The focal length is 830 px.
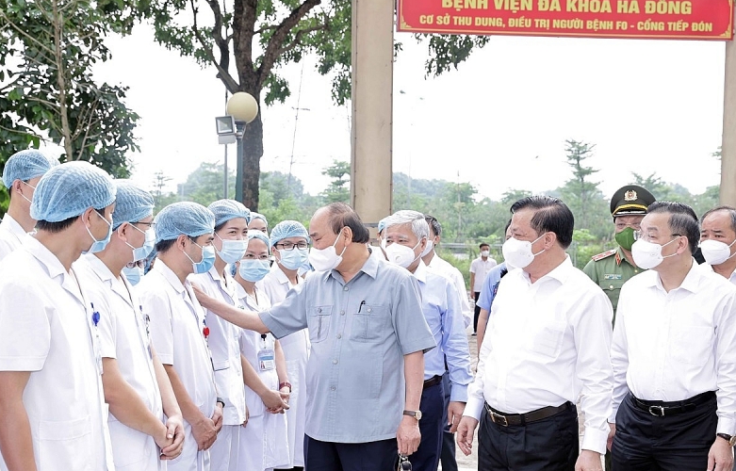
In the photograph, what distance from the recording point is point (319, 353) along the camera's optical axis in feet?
13.5

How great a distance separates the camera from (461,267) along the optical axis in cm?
2070

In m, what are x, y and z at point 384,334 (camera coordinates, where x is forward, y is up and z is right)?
(4.07, -0.49, 0.08)

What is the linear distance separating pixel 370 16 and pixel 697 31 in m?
3.36

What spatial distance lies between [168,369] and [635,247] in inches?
92.1

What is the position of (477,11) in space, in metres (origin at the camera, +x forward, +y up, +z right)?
(8.42, 2.26, 1.11)

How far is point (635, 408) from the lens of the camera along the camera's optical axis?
4.09 meters

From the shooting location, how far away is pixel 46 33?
9.03m

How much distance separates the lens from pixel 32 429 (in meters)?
2.65

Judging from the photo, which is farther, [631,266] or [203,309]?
[631,266]

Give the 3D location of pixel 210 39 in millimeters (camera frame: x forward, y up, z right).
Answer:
(16638, 3922, -3141)

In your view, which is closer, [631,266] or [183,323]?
[183,323]

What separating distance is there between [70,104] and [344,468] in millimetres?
7235

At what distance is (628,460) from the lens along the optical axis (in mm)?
4062

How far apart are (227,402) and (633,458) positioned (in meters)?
2.06

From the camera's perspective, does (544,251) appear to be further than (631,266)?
No

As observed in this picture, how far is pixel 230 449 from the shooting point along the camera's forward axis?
450 centimetres

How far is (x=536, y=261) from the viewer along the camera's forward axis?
12.8 ft

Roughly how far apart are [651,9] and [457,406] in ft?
17.1

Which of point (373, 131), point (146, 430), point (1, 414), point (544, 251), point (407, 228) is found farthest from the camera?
point (373, 131)

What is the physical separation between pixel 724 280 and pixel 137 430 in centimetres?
281

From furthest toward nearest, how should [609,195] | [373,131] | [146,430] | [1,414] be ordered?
[609,195] > [373,131] > [146,430] > [1,414]

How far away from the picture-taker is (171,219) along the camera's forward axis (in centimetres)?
408
